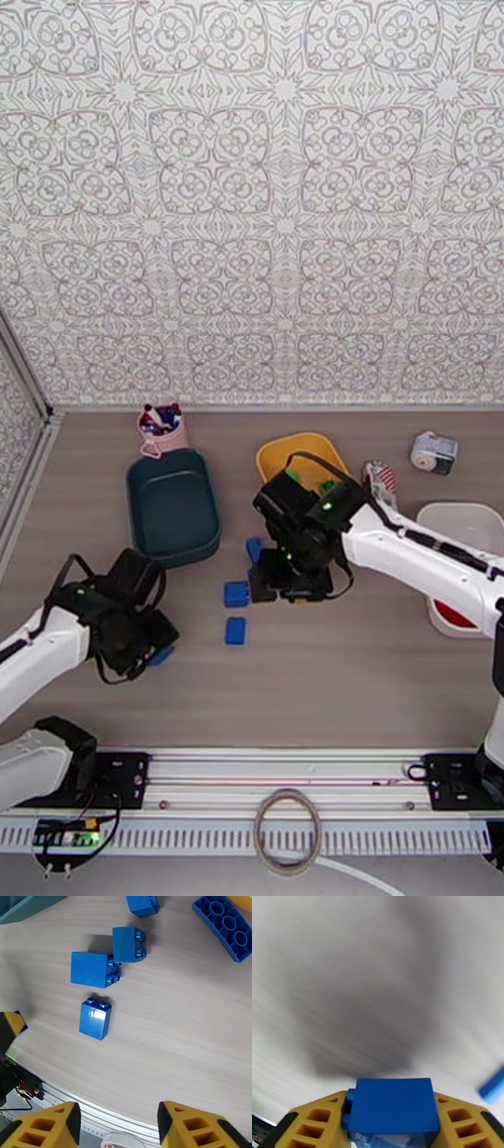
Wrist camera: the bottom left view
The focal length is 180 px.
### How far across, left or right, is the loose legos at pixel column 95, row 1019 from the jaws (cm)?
left: 3.1 cm

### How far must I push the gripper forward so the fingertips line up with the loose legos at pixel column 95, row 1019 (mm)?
114 mm

